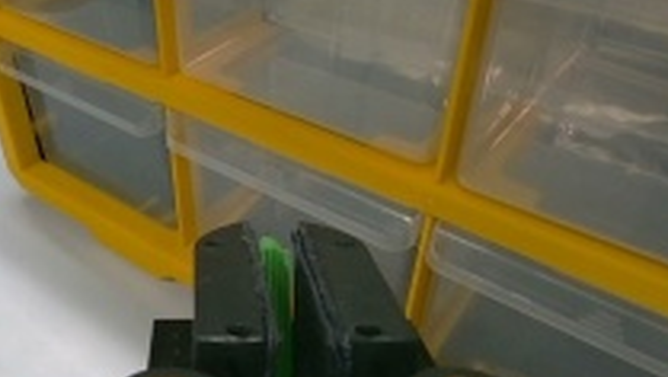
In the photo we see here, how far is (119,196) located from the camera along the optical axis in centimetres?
36.2

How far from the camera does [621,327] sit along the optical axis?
0.219 m

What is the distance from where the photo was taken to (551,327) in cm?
24.5

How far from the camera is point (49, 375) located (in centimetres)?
30.1

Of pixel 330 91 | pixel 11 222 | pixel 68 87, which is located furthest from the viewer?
pixel 11 222

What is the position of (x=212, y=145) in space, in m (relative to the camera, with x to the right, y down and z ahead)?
(-0.050, -0.017, 0.281)

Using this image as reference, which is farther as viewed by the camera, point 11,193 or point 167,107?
point 11,193

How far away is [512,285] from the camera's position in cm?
23.3

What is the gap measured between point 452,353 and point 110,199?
7.79 inches

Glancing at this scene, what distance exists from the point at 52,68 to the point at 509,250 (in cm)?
22.1

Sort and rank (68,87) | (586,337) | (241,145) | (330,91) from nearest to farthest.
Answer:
(586,337), (330,91), (241,145), (68,87)

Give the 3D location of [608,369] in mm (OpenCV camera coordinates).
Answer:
(88, 59, 241)

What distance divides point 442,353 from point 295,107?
113 millimetres

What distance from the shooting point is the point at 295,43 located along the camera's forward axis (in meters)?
0.244

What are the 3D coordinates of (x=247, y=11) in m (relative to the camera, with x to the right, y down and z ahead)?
(-0.031, -0.063, 0.249)

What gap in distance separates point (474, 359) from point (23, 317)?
0.215 m

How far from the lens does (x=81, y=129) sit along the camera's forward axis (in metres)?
0.350

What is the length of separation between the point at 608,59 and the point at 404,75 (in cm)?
5.9

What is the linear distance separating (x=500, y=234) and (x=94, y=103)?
18.6 centimetres

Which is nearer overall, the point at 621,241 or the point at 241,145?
the point at 621,241

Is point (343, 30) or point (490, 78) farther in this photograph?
point (343, 30)

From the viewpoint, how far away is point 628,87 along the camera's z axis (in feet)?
0.627

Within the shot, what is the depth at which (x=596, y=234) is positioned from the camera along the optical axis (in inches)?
8.50
